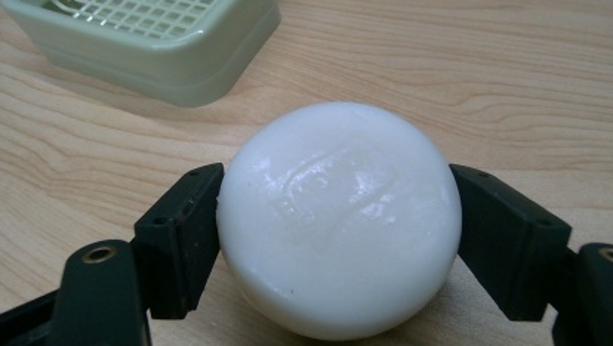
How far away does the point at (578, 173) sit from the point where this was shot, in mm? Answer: 122 mm
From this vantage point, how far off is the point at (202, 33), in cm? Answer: 13.1 cm
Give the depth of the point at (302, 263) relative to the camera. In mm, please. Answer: 66 mm
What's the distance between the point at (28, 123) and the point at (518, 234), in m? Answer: 0.205 m
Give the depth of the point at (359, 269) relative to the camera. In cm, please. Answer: 6.5 cm
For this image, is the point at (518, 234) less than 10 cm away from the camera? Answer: Yes
